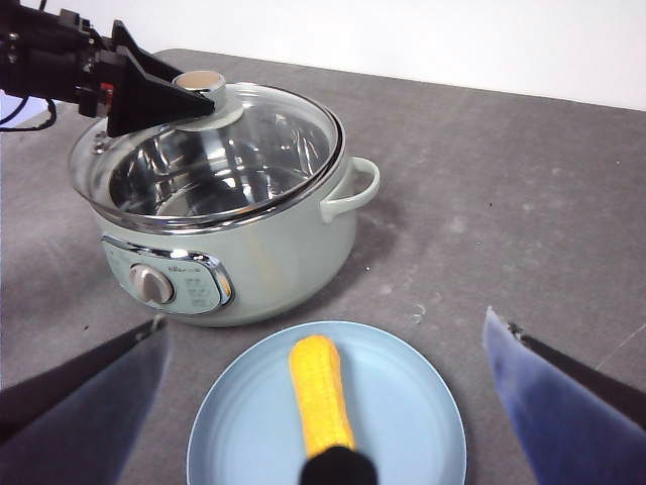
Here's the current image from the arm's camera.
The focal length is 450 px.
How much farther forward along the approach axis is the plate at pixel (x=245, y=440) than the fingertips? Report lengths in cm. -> Roughly 15.9 cm
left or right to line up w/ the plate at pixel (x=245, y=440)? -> Left
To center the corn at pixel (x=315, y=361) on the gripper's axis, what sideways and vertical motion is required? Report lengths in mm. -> Left by 12 mm, down by 145 mm
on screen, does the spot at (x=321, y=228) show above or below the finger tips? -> Above
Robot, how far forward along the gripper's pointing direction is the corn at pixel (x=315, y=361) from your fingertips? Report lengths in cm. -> Roughly 18.5 cm
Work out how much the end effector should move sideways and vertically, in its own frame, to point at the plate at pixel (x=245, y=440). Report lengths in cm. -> Left by 6.6 cm, down by 19.9 cm
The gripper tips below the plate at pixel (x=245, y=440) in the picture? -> No
